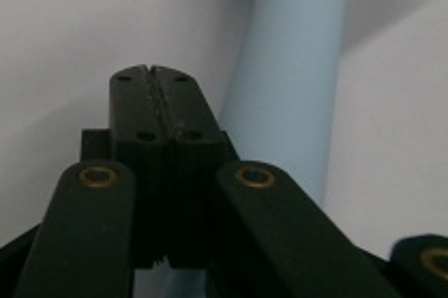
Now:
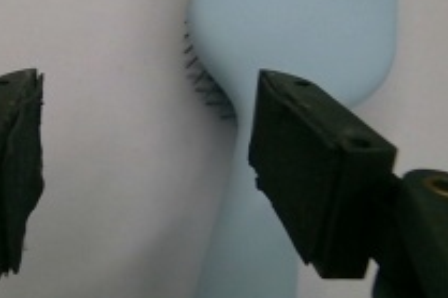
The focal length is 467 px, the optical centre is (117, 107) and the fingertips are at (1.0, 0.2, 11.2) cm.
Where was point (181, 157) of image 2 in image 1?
[189, 8]
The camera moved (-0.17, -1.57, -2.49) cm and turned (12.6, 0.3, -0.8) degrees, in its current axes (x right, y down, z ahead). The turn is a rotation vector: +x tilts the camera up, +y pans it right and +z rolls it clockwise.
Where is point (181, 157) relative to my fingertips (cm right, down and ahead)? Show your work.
In image 1: (189, 8)
Lens distortion: small
Corrected for the turn = (189, 8) rotated by (-12.6, -0.3, 0.8) degrees = (186, 113)
Parallax in y = 113 - 157 = -44 px
Pixels from centre = 113 - 107 = 6 px
Depth = (focal length * move down - pixels from centre * move ahead) / parallax = (467 * (-1.57) - 6 * (-2.49)) / (-44) = (-733.19 - (-14.94)) / (-44) = -718.25 / (-44) = 16.3 cm
Right of the camera = (x - centre x) * depth / focal length = (181 - 117) * 16.3 / 467 = 2.2 cm
Down from the camera = (y - centre y) * depth / focal length = (157 - 107) * 16.3 / 467 = 1.7 cm
From the fingertips = (right, down, depth) - fingertips = (2.2, 1.7, 16.3) - (1.0, 0.2, 11.2) = (1.2, 1.5, 5.1) cm
Between the fingers? no
